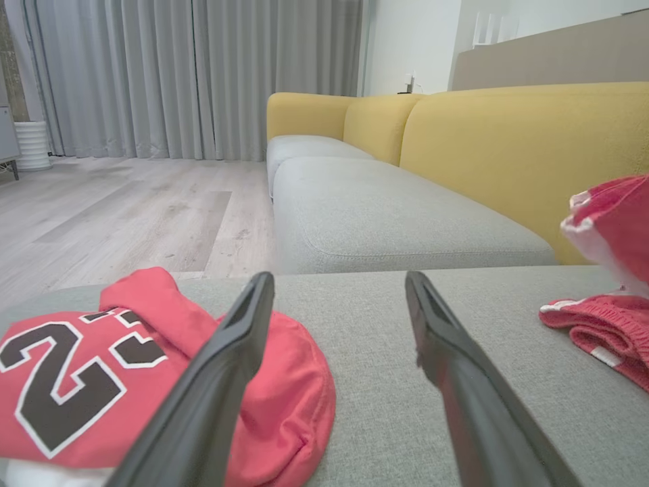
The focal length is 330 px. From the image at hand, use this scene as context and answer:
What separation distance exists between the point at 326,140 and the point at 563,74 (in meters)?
1.454

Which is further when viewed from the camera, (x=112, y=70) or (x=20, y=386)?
(x=112, y=70)

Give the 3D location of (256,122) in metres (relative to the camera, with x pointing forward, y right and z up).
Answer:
(3.410, -0.680, 1.215)

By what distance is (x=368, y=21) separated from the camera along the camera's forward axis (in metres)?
3.029

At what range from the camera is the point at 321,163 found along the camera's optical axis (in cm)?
131.3

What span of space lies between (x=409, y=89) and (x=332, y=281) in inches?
86.38

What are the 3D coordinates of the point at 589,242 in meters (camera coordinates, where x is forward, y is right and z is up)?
(0.279, 0.236, 0.001)

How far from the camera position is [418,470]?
0.178 meters

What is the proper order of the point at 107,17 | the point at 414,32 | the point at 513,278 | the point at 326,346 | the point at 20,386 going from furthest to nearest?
the point at 107,17 > the point at 414,32 > the point at 513,278 > the point at 326,346 > the point at 20,386

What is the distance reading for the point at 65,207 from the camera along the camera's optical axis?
177.8 cm

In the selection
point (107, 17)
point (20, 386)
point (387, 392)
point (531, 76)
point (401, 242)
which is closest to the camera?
point (20, 386)

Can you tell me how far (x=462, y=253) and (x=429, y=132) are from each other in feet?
2.901

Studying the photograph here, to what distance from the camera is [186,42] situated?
3052 mm

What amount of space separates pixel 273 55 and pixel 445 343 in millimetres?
3665

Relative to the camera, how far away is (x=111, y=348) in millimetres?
184

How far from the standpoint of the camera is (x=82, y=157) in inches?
124.86

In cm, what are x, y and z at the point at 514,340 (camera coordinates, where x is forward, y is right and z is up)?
(28.7, 17.4, -8.9)

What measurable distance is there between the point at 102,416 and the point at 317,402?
0.376ft

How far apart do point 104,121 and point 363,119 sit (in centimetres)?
252.0

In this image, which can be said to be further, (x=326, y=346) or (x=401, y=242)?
(x=401, y=242)

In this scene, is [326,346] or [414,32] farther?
[414,32]

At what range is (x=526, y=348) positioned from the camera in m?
0.276

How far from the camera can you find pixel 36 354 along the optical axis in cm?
17.9
